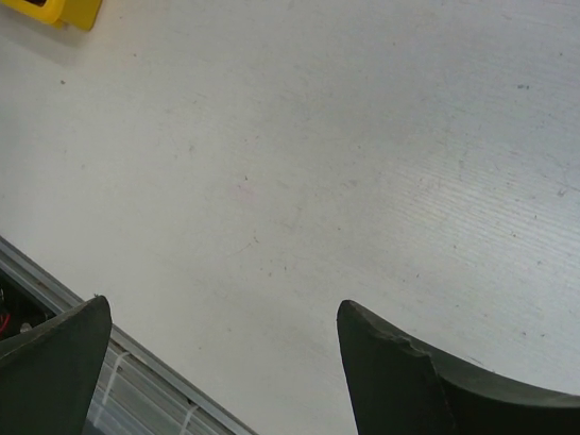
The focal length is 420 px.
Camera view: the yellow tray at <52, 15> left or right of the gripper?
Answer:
Left
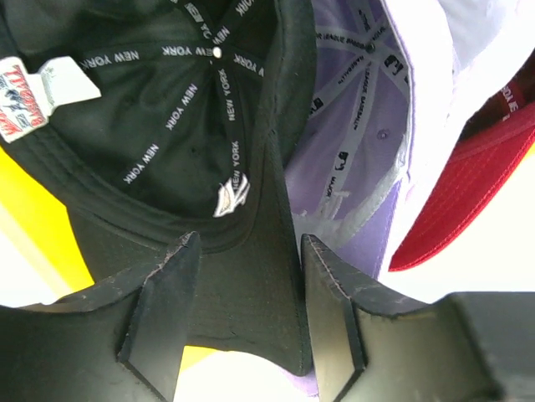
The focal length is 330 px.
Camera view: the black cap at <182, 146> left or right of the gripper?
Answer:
Left
